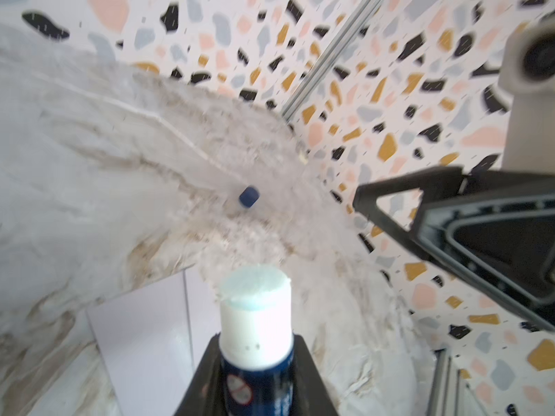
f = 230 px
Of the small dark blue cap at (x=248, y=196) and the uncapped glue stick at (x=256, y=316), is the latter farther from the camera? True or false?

false

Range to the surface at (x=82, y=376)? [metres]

Looks like 0.159 m.

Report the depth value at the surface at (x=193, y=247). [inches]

It's about 11.0 in away.

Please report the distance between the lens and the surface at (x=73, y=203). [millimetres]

Maybe 219 mm.

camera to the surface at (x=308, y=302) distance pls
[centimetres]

35.8 cm or so.

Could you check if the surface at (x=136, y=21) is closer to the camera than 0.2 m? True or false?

false

